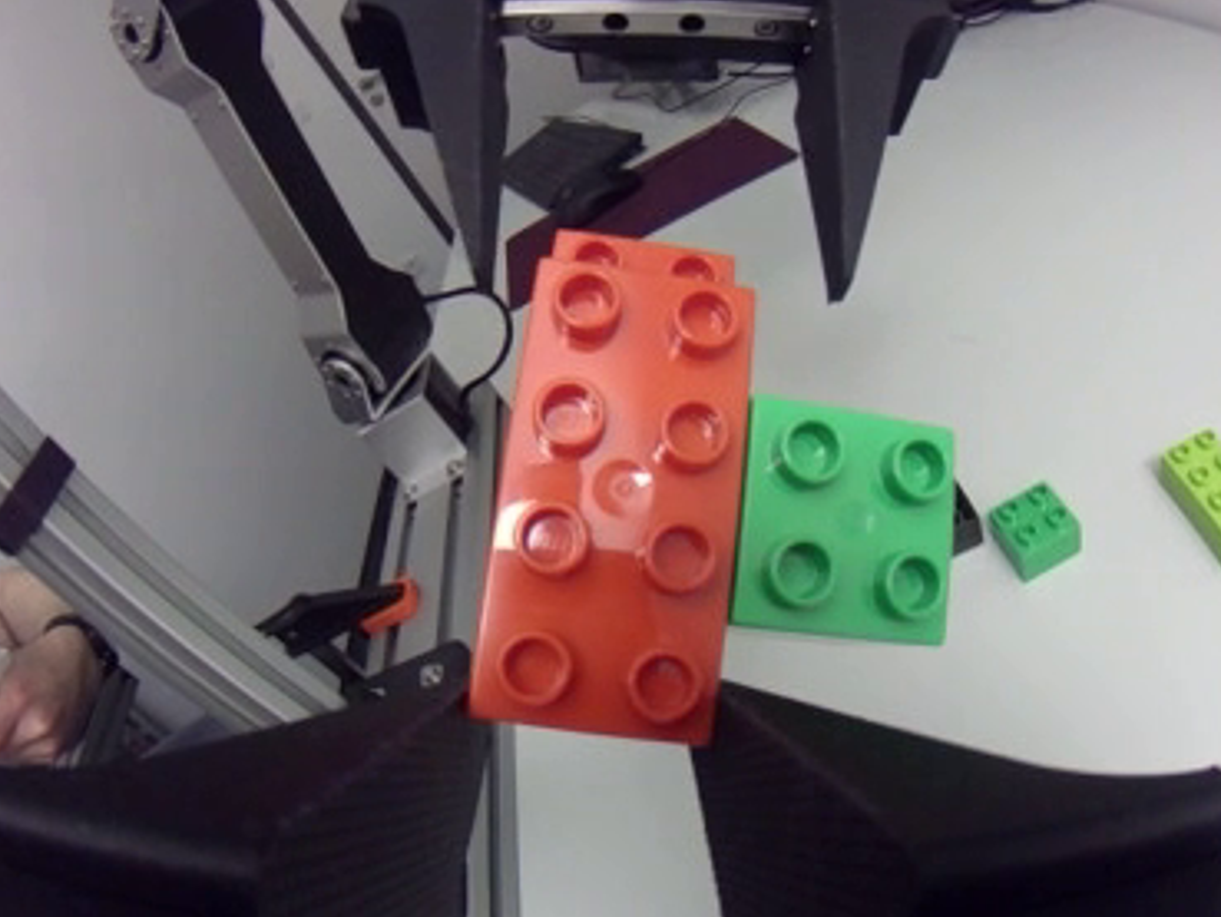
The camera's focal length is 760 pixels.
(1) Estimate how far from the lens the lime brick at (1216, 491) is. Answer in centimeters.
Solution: Close to 23.4 cm.
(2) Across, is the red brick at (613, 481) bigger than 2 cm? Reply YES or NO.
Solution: YES
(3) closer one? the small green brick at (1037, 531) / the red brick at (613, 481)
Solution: Going with the red brick.
